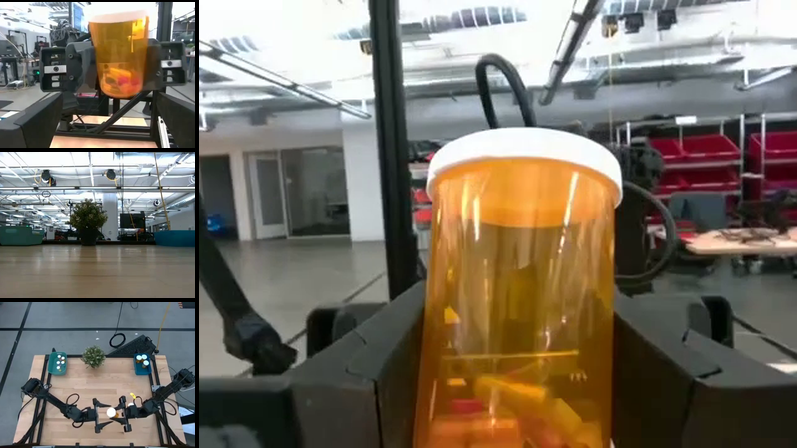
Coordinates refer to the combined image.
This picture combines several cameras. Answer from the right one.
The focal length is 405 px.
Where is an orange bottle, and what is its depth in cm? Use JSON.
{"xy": [518, 310], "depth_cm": 7.6}
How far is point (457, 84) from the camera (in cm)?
454.3
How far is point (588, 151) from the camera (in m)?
0.08
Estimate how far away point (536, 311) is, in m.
0.08
